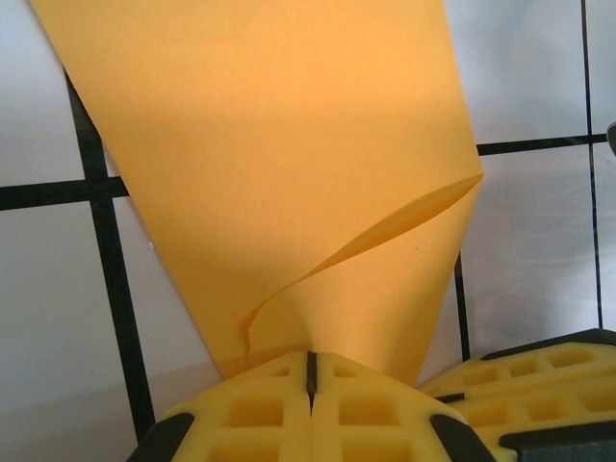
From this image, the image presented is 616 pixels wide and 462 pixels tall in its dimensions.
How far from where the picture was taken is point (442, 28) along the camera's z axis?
0.119 m

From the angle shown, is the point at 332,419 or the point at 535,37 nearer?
the point at 332,419

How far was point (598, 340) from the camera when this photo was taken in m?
0.108

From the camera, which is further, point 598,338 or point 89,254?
point 598,338

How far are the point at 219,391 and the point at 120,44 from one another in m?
0.069

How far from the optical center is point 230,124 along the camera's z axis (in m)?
0.084

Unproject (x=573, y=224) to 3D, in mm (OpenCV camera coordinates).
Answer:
(118, -4, 166)

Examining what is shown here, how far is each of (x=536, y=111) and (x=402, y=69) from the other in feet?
0.241

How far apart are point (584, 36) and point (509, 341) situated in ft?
0.455

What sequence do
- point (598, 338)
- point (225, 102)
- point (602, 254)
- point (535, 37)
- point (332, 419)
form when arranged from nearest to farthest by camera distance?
point (332, 419) < point (225, 102) < point (598, 338) < point (535, 37) < point (602, 254)

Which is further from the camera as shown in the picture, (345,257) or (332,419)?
(345,257)

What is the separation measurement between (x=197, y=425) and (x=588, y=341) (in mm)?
111

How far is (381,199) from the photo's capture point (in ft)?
0.348

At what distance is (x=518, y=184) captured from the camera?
0.470 feet

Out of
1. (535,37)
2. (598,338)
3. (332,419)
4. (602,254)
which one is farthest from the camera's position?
(602,254)

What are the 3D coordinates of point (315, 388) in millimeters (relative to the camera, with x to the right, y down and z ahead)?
(2, 29, 72)

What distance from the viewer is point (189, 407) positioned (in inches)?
2.59

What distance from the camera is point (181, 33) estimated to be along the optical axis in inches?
3.10

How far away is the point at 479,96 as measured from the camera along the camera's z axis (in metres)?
0.130

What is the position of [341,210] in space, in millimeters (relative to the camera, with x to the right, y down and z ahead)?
(9, -6, 99)

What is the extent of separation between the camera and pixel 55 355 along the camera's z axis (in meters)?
0.069

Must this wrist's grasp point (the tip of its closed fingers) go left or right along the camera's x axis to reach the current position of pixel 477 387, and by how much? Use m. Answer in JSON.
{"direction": "right", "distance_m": 0.046}

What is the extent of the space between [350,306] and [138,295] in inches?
2.03

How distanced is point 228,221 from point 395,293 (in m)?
0.052

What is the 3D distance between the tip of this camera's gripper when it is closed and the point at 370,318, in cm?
2.2

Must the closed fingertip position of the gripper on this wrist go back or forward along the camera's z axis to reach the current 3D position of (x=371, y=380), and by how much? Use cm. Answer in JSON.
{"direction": "back", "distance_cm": 1.9}

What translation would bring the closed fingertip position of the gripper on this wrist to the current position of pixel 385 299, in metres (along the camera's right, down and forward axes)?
(0.021, -0.016, 0.012)
